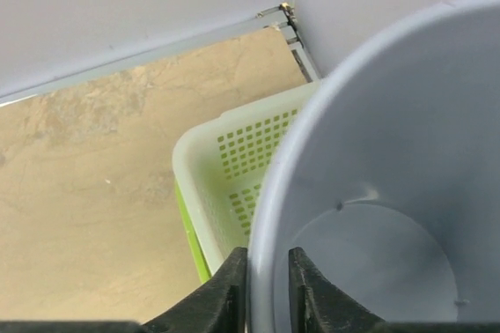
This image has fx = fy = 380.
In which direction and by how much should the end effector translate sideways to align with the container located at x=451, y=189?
Right: 10.7 cm

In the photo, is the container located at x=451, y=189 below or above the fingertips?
Above

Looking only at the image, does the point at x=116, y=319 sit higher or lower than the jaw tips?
Lower

